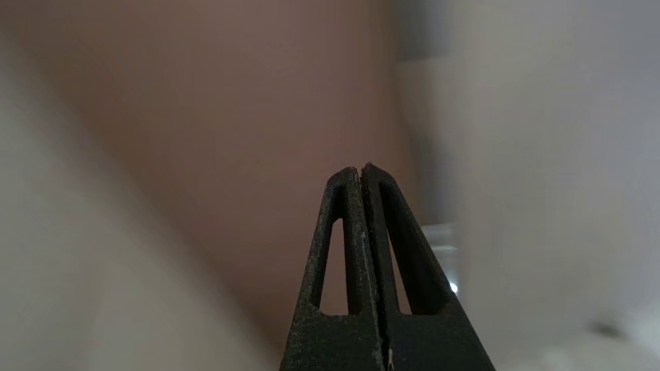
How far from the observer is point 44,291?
0.28m

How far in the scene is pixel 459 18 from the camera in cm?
36.9

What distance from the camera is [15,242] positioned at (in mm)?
272

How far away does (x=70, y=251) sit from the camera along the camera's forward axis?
1.046 feet

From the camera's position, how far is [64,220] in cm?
32.6

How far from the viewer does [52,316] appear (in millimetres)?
278

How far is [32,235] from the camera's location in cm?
28.9

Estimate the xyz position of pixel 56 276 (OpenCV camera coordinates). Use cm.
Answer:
(-18.9, 6.3, 29.5)

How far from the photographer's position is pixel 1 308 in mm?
246

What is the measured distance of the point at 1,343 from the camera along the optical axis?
23.7cm
